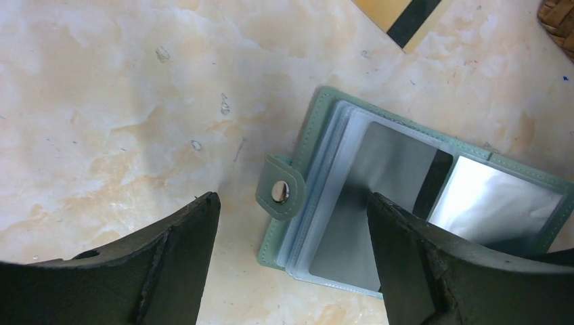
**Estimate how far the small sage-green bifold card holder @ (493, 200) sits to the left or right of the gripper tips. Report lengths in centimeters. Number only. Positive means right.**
12

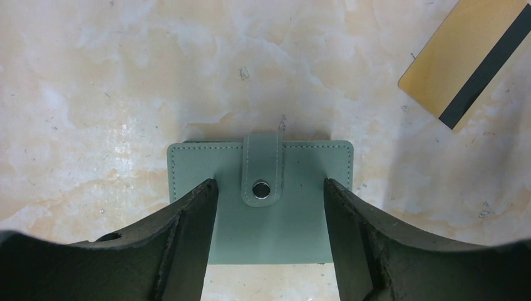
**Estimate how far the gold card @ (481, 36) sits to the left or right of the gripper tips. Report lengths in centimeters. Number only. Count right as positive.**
13

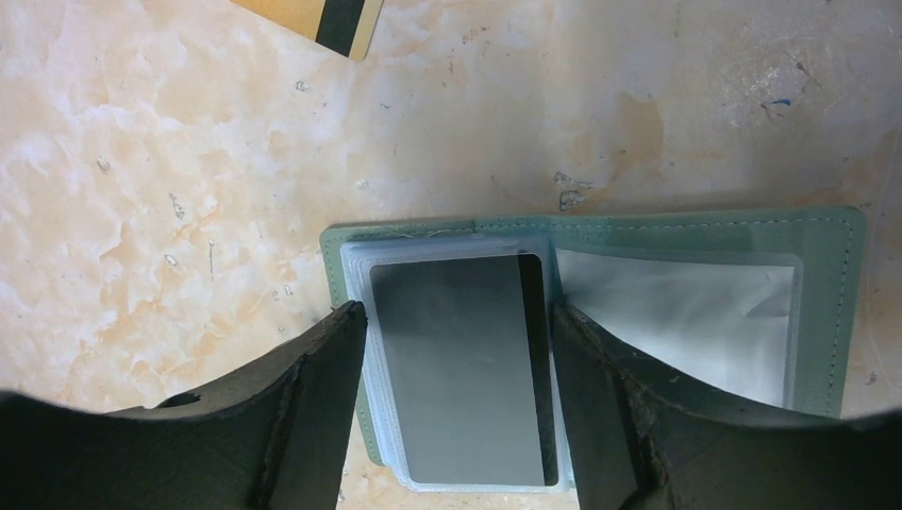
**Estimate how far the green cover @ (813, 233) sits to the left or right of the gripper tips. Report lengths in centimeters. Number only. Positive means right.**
10

